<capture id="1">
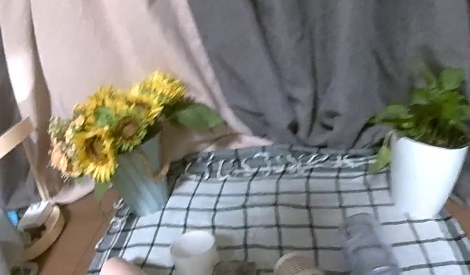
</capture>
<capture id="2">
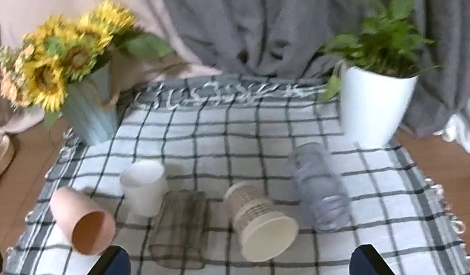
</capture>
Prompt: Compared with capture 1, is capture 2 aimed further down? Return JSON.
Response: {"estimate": "yes"}

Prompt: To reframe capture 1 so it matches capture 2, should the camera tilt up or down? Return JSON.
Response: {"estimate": "down"}

